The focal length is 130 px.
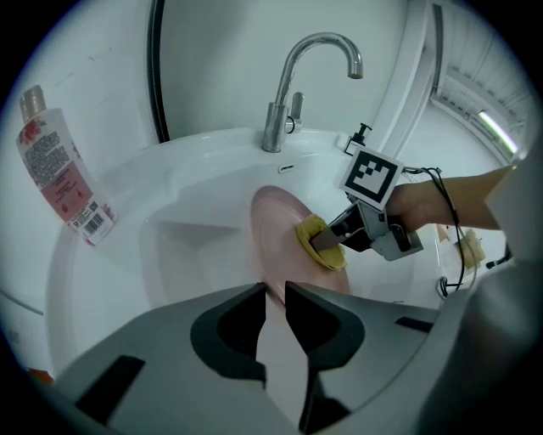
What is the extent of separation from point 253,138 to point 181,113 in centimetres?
22.6

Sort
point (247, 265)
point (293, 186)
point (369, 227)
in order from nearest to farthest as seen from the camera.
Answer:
point (369, 227)
point (247, 265)
point (293, 186)

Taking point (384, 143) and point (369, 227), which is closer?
point (369, 227)

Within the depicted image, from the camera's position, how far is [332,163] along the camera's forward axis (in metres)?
0.400

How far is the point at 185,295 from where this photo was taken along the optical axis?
16.1 cm

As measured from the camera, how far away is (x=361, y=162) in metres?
0.141

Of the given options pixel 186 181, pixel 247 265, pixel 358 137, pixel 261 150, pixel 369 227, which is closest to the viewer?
pixel 369 227

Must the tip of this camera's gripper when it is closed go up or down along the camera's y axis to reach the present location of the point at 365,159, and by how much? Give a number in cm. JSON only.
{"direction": "up", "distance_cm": 13.0}

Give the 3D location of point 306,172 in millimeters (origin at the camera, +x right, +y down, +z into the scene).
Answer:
(92, -129, 340)

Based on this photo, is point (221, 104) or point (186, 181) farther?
point (221, 104)

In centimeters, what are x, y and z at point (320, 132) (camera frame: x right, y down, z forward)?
(17.2, -31.7, 41.0)

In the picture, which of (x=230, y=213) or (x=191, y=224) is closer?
(x=191, y=224)

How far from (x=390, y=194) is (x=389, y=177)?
0.021 m

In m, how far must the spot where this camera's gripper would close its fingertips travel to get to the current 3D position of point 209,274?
0.165

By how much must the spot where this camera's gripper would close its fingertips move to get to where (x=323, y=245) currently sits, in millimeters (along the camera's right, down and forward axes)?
(80, -5, 105)

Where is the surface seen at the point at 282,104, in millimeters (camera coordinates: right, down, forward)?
(17, -233, 212)

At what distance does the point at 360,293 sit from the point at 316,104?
749 mm

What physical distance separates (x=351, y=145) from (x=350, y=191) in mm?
434

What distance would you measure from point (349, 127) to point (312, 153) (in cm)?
74.7

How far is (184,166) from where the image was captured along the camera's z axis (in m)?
0.202

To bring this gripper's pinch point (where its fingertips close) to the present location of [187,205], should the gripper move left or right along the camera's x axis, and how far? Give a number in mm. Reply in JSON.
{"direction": "left", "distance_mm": 147}

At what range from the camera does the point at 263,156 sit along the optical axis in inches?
10.34

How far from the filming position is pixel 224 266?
0.740 ft

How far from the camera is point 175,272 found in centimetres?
16.3

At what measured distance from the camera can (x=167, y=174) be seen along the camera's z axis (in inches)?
7.28

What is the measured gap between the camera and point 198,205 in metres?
0.198

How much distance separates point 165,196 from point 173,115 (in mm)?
275
